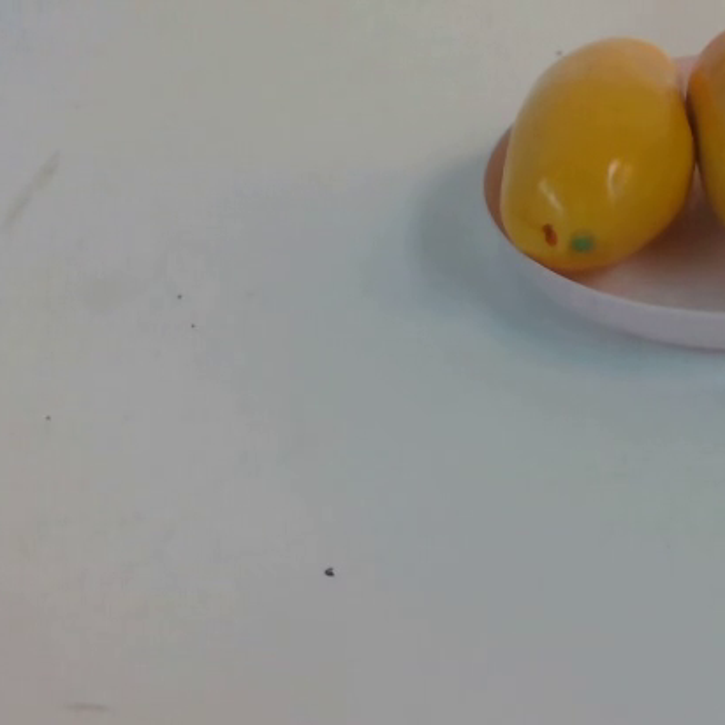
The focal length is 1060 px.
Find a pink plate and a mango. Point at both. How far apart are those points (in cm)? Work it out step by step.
Pink plate: at (695, 289), depth ≈ 36.1 cm
Mango: at (599, 166), depth ≈ 33.3 cm
Difference in the image plane ≈ 4.9 cm
Depth difference = 36.1 - 33.3 = 2.8 cm
Total distance = sqrt(difference in the image plane^2 + depth difference^2) = sqrt(4.9^2 + 2.8^2) = 5.6 cm
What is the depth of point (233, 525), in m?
0.300
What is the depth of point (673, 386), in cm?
32.7
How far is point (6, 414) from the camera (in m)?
0.347
